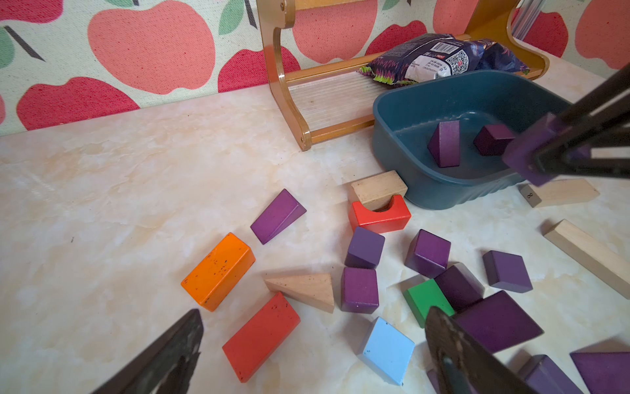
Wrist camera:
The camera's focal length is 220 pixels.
Prompt: If I drew a straight line from the plain wood block at (309, 289) to the orange block at (220, 271), how long would it be in millimetres?
Response: 82

Prompt: What gripper opening do I need for the orange block at (220, 271) in millimetres?
Response: 37

Prompt: For this image, determine the depth of the light-blue block at (386, 350). Report lengths in millimetres.
Response: 163

